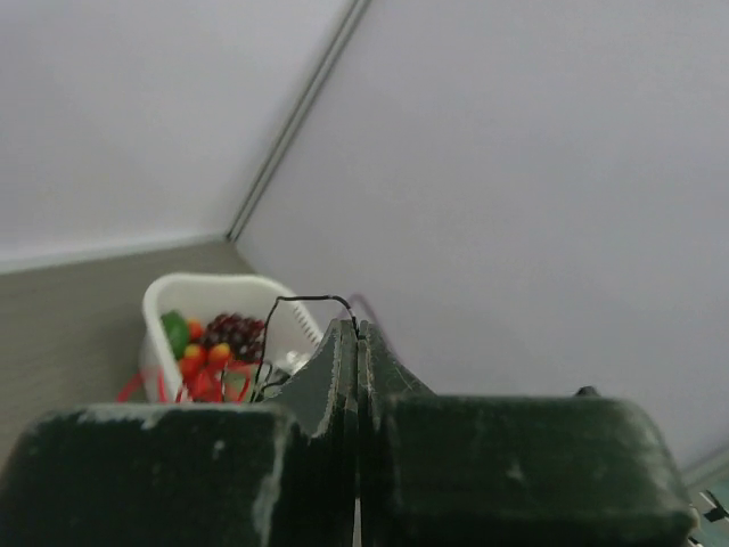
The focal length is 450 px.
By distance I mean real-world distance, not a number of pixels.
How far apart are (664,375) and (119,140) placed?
97.8cm

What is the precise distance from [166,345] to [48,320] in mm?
258

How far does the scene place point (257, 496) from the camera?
0.100 ft

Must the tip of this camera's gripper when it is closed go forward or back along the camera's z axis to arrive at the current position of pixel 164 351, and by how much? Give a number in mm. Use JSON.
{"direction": "forward", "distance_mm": 453}

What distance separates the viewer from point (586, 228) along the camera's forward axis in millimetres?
749

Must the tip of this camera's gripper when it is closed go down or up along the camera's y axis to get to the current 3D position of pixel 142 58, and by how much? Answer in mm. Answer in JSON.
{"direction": "up", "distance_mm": 344}

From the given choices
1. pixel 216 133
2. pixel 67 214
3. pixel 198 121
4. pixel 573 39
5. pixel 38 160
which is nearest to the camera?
pixel 38 160

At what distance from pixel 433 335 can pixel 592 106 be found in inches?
19.70

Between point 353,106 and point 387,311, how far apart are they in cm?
43.7

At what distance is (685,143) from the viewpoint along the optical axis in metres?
0.66

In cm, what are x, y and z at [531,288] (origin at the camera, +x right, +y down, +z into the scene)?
(30.1, 2.3, 80.9)

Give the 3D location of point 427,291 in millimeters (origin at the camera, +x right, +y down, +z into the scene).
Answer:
(126, 31, 912)

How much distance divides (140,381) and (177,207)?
0.39 m

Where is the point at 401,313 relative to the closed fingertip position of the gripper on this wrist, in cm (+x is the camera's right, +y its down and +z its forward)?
(7.9, 6.2, 79.9)

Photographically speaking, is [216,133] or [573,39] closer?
[573,39]

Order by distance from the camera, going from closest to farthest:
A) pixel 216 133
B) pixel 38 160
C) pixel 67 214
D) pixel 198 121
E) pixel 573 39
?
pixel 38 160 → pixel 573 39 → pixel 67 214 → pixel 198 121 → pixel 216 133

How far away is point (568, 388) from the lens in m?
0.80

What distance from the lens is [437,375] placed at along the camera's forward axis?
930 mm

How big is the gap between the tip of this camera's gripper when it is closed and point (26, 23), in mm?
640

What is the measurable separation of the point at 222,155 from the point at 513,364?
721 millimetres

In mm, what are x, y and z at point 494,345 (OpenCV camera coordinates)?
(249, 134, 860)

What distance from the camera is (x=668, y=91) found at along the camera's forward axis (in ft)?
2.17

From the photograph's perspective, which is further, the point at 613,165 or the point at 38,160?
the point at 613,165

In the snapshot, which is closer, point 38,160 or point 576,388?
point 38,160

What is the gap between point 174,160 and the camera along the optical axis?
84.7cm

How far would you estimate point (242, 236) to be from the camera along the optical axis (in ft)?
3.73

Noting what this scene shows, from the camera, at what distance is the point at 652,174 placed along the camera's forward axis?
0.69m
